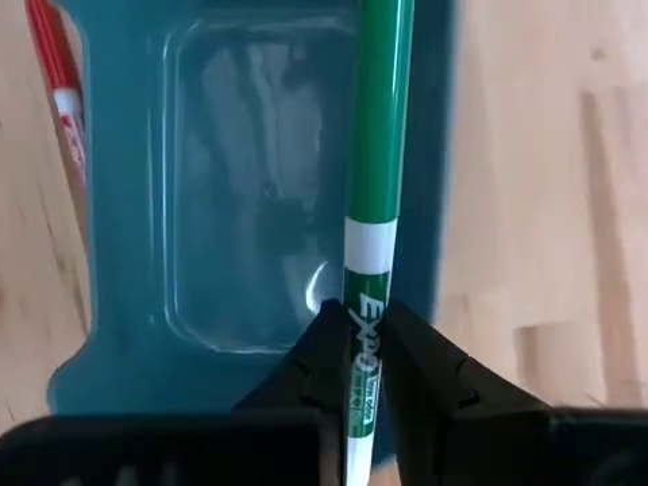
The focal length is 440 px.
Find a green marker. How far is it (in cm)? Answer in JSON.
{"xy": [388, 85], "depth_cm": 8.0}
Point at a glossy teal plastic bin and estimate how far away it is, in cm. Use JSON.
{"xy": [219, 87], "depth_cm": 22.1}
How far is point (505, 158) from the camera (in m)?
0.217
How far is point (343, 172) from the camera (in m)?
0.221
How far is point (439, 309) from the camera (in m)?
0.231
